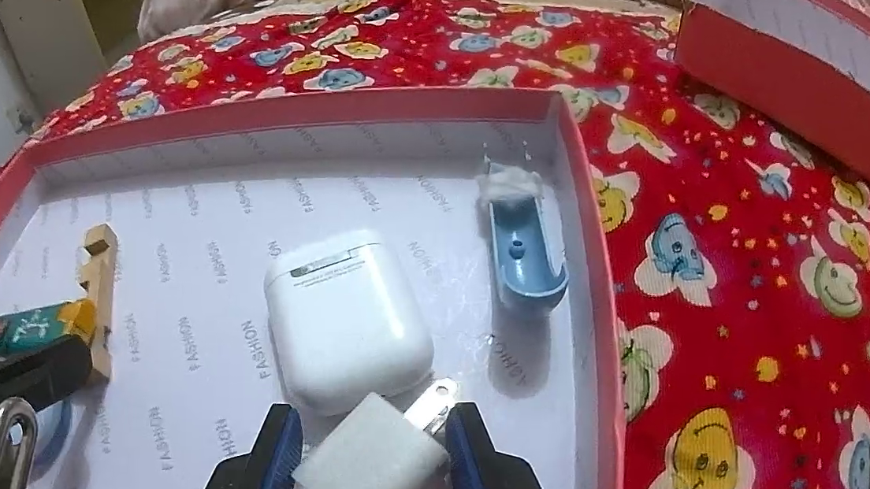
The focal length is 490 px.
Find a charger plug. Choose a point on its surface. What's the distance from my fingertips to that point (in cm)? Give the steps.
Where the fingertips would meet: pixel (380, 426), depth ≈ 12.9 cm
Charger plug: pixel (377, 473), depth ≈ 10.4 cm
Ahead = object depth − fingertip depth = 10.4 − 12.9 = -2.5 cm
Right of the fingertips ≈ -0.1 cm
Down from the fingertips ≈ 0.4 cm
Distance = √(ahead² + right² + down²) = √((-2.5)² + (-0.1)² + 0.4²) = 2.5 cm
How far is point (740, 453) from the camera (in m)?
0.11
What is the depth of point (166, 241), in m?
0.19
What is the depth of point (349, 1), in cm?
39.3
